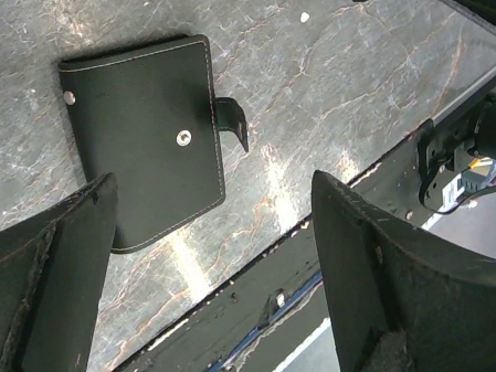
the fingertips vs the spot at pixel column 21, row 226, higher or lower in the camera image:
Higher
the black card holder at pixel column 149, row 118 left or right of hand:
Left
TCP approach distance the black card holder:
6 cm
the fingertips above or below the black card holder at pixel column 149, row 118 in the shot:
Below
